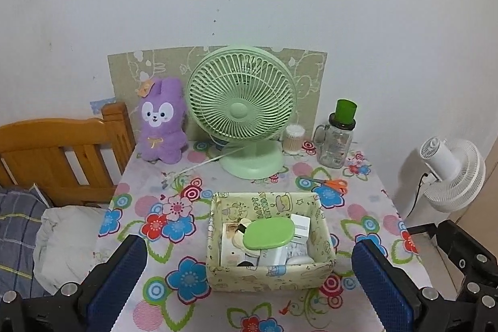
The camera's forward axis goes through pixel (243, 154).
### From the gripper camera's point of view, where exactly is the green lid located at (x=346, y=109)? Please answer with x, y, z in millimeters using the axes x right, y down, z forward.
(240, -139, 559)

